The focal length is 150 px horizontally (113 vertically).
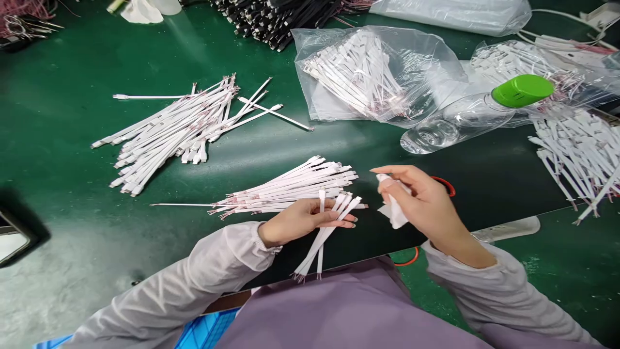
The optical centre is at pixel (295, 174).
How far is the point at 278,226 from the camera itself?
0.192 metres

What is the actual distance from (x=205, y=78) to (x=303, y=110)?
249mm

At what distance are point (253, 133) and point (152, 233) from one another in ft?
0.969

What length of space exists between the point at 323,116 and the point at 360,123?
3.67 inches

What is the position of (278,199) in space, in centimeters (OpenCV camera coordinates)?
(-2.9, 5.8, 26.8)

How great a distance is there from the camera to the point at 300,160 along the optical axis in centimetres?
29.8

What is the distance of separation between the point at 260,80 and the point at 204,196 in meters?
0.357

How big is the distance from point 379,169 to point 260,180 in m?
0.200

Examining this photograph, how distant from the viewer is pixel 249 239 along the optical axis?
7.32 inches

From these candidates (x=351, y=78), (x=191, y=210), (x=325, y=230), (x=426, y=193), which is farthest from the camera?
(x=351, y=78)

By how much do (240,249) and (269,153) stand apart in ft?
0.695

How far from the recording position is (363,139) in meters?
0.342

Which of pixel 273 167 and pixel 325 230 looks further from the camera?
pixel 273 167

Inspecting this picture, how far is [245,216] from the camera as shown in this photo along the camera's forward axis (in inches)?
10.43

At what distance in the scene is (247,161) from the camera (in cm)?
29.7

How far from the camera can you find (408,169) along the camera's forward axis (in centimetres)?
20.0

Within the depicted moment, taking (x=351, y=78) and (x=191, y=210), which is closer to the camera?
(x=191, y=210)

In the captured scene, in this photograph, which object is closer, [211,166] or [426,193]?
[426,193]

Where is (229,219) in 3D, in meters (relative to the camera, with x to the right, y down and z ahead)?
(-0.113, 0.104, 0.265)

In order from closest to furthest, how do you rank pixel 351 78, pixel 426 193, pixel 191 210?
pixel 426 193, pixel 191 210, pixel 351 78

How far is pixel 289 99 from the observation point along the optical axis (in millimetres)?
341

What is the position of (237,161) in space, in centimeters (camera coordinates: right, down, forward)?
(-11.2, -3.3, 29.7)

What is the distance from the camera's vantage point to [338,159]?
0.982ft
